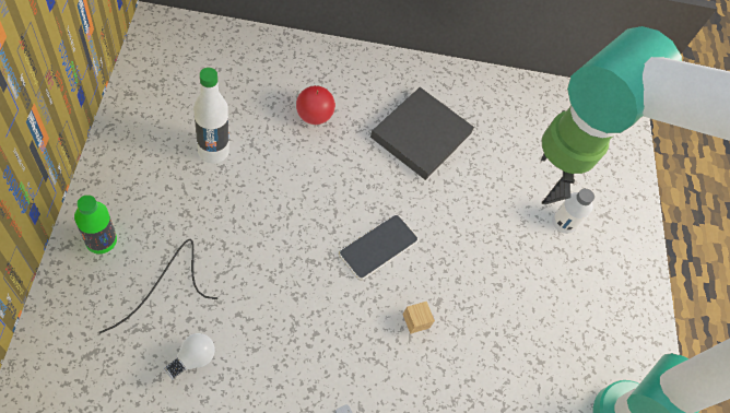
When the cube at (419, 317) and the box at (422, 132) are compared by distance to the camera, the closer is the cube.
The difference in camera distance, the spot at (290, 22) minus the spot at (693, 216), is -0.8 meters.
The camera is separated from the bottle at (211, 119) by 1.2 meters.
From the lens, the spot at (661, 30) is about 1.4 meters away.
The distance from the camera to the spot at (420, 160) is 1.4 meters.
